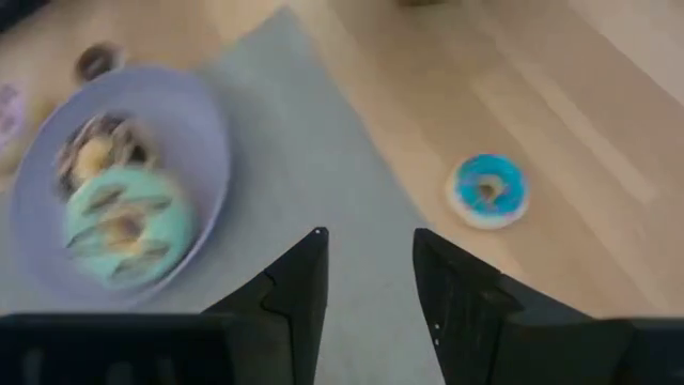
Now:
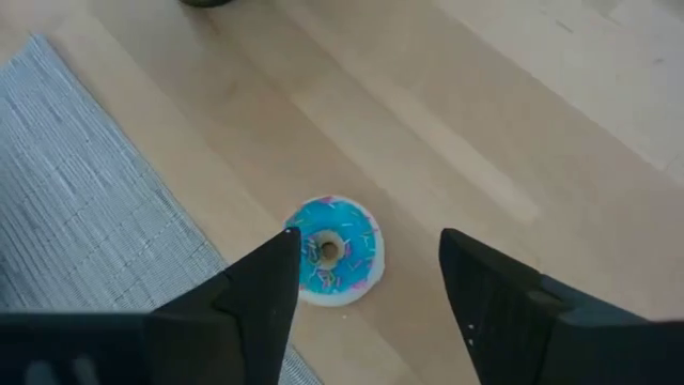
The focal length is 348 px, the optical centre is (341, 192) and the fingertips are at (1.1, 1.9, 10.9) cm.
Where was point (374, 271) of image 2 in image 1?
[520, 209]
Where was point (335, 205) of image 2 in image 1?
[499, 159]
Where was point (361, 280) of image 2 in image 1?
[510, 212]
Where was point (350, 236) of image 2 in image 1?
[509, 181]
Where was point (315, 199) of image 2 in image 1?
[483, 153]
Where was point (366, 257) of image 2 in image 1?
[516, 198]
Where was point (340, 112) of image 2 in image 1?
[507, 97]
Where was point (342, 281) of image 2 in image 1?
[498, 209]
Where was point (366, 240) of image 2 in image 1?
[519, 186]
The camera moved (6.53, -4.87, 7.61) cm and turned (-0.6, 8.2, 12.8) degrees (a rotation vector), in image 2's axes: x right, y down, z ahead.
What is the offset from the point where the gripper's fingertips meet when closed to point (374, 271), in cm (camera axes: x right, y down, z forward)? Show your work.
In image 1: (520, 209)
Lens distortion: small
Corrected for the turn = (520, 209) rotated by (0.6, -8.2, -12.8) degrees = (460, 172)
Parallax in y = 172 - 271 = -99 px
Pixels from centre = 172 - 192 = -20 px
Depth = (focal length · move down - pixels from centre · move ahead) / parallax = (348 · (-4.87) - (-20) · 7.61) / (-99) = (-1694.76 - (-152.2)) / (-99) = -1542.56 / (-99) = 15.6 cm
Right of the camera = (x - centre x) · depth / focal length = (374 - 341) · 15.6 / 348 = 1.5 cm
Down from the camera = (y - centre y) · depth / focal length = (271 - 192) · 15.6 / 348 = 3.5 cm
From the fingertips = (right, down, depth) - fingertips = (1.5, 3.5, 15.6) - (1.1, 1.9, 10.9) = (0.4, 1.6, 4.7) cm
If I closed now, would that point be between the fingertips? no
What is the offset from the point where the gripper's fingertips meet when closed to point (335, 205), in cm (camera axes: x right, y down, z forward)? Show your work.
In image 1: (499, 159)
Lens distortion: small
Corrected for the turn = (499, 159) rotated by (0.6, -8.2, -12.8) degrees = (432, 130)
Parallax in x = 432 - 335 = 97 px
Pixels from centre = 432 - 341 = 91 px
Depth = (focal length · move right - pixels from centre · move ahead) / parallax = (348 · 6.53 - 91 · 7.61) / 97 = (2272.44 - 692.51) / 97 = 1579.93 / 97 = 16.3 cm
Right of the camera = (x - centre x) · depth / focal length = (335 - 341) · 16.3 / 348 = -0.3 cm
Down from the camera = (y - centre y) · depth / focal length = (205 - 192) · 16.3 / 348 = 0.6 cm
From the fingertips = (right, down, depth) - fingertips = (-0.3, 0.6, 16.3) - (1.1, 1.9, 10.9) = (-1.4, -1.3, 5.4) cm
If I closed now, would that point be between the fingertips? no
